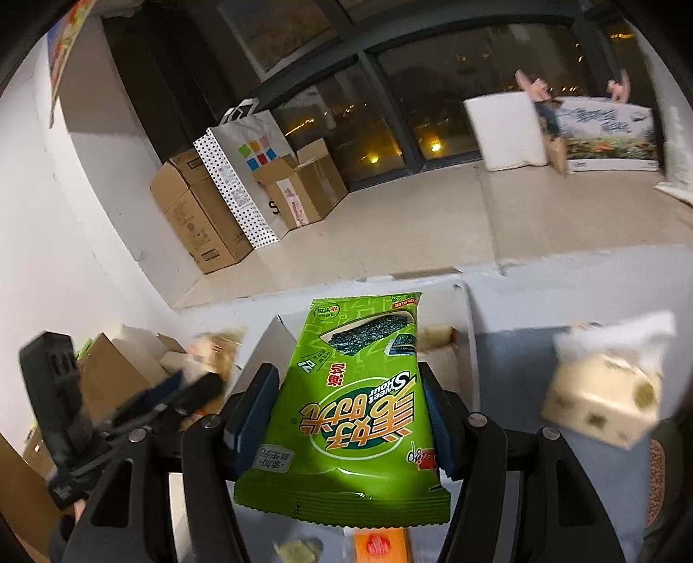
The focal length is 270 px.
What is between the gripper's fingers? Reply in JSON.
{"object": "snack packet"}
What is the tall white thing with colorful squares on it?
It is a shopping bag.
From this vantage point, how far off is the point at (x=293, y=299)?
approx. 0.455 m
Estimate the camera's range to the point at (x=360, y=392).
approx. 0.106 m
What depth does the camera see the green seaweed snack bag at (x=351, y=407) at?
approx. 0.100 m
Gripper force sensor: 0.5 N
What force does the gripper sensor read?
The gripper force sensor reads 0.5 N.
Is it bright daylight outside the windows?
No, it's dark outside.
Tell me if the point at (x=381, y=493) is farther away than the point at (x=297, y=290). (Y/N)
N
